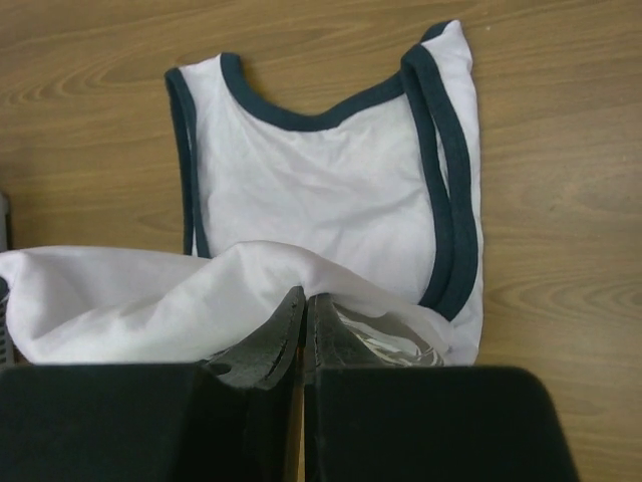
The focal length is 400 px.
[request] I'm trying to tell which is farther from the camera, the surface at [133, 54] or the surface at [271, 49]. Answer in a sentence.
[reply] Out of the surface at [133, 54] and the surface at [271, 49], the one further from the camera is the surface at [133, 54].
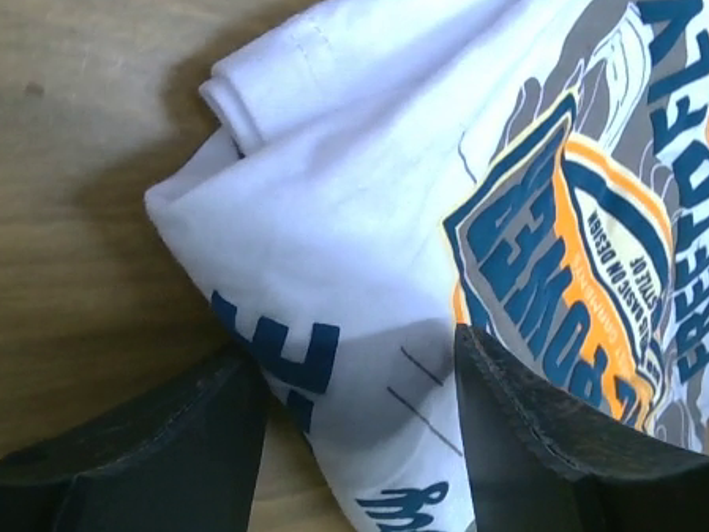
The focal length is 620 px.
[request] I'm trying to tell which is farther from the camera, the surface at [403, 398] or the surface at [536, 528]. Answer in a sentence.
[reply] Out of the surface at [403, 398] and the surface at [536, 528], the one further from the camera is the surface at [403, 398].
